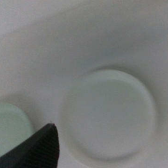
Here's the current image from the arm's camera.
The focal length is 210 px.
If I wanted my jaws lined up with the white bowl at x=110, y=114, how far would I slide sideways (millimeters)? Return JSON. Use signs: + is right.
Answer:
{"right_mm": -6}
What distance is the white bowl at x=110, y=114 from the camera at (millimeters)? Return JSON.
Answer:
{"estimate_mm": 408}
